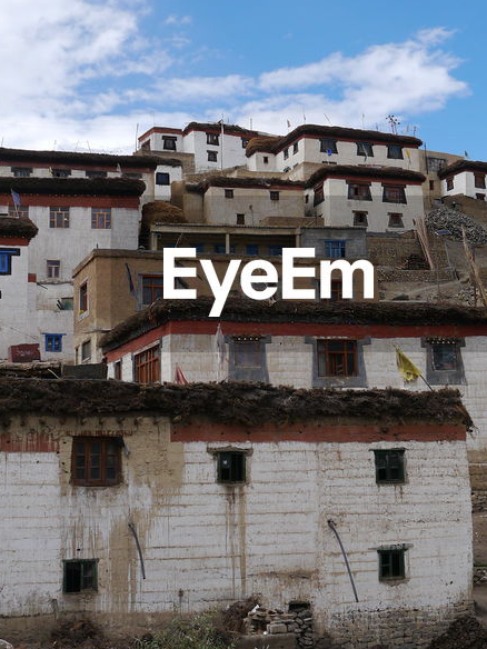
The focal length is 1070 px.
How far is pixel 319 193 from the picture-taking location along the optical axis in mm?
75834

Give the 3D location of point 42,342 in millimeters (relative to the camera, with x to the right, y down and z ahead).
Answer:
(-10021, 894, 53662)

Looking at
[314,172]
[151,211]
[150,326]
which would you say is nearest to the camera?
[150,326]

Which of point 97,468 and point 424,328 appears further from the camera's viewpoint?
point 424,328

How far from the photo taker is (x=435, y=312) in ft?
123

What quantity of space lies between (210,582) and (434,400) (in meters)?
7.60

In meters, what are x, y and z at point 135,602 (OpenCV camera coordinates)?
(-2.47, 6.35, 24.77)

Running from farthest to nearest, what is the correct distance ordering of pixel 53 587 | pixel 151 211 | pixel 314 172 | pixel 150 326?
pixel 314 172 > pixel 151 211 > pixel 150 326 > pixel 53 587

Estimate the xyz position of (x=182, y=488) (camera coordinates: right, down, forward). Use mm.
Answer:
(-1431, 3883, 25575)

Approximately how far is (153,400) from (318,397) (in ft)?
14.1

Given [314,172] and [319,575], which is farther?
[314,172]

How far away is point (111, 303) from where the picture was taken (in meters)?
48.8

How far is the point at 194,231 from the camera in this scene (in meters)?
54.4

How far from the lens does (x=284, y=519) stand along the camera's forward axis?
86.2ft

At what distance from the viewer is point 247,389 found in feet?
87.2

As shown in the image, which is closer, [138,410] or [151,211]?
[138,410]

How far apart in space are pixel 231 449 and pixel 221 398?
1.27m

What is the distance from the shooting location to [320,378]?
36262 millimetres

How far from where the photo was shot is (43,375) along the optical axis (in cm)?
3527

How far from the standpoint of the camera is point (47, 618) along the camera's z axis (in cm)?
2402

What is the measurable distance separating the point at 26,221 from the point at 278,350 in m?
20.8

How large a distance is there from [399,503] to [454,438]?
2.45 meters

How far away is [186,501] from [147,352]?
37.3 feet
